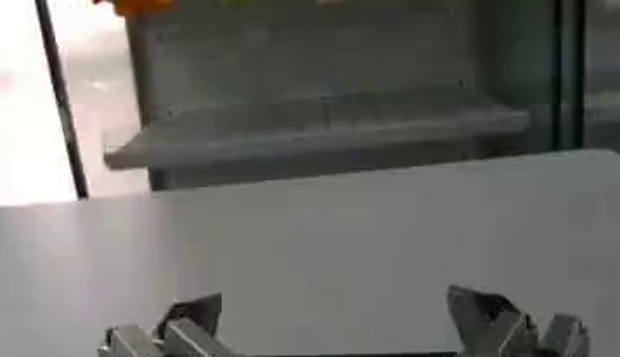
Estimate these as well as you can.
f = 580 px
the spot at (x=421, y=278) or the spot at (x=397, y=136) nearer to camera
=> The spot at (x=421, y=278)
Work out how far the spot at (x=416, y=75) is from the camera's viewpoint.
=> 152.6 centimeters
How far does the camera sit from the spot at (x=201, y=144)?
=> 122.0 centimeters
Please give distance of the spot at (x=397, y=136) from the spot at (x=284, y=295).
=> 83.8 centimeters
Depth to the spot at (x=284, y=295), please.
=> 39.7 centimeters
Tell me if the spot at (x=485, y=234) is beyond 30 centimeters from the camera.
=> Yep
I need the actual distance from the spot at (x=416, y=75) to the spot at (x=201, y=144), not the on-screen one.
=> 63.0 centimeters
